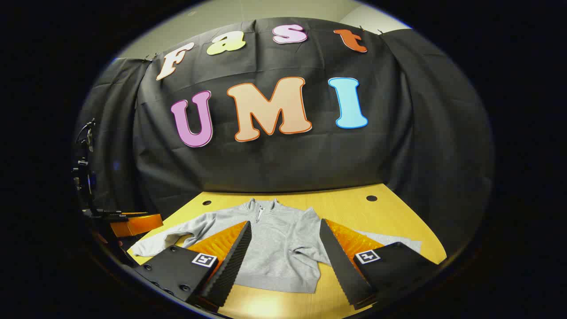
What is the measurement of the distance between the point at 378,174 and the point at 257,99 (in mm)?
813

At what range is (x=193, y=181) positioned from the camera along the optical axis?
0.746m

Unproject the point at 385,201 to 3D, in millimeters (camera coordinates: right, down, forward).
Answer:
(496, 211, 547)

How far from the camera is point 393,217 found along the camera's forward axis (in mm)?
419

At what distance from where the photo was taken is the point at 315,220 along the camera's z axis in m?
0.487

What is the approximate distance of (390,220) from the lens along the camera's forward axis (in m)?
0.409

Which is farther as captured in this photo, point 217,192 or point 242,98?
point 217,192

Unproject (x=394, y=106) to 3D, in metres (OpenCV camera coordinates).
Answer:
(0.690, -0.397, 0.618)

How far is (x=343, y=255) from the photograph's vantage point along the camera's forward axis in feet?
0.251

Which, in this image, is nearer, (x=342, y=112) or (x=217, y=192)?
(x=342, y=112)

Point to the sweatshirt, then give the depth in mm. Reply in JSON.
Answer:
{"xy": [279, 248], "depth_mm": 345}

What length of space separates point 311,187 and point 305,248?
42.9cm

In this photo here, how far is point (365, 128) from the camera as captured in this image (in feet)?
2.159

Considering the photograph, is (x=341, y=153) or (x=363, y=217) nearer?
(x=363, y=217)

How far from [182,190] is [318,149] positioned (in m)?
0.851

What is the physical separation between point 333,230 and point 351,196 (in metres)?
0.630

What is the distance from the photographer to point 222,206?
626 mm

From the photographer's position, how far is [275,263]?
292 millimetres
